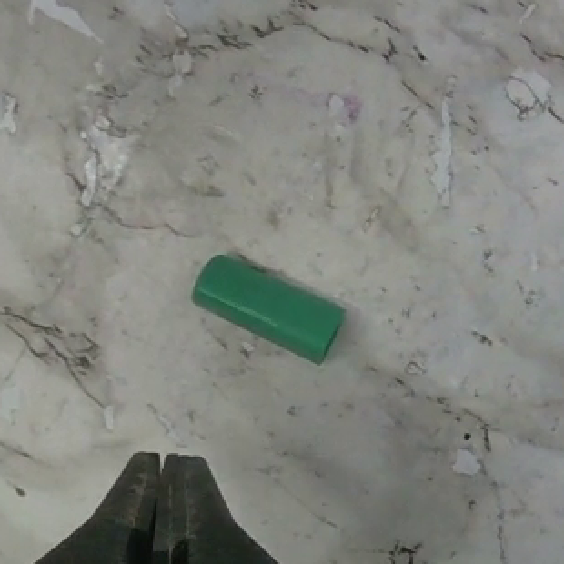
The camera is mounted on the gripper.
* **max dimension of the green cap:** 31 millimeters
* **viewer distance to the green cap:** 162 millimeters
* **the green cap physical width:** 12 millimeters
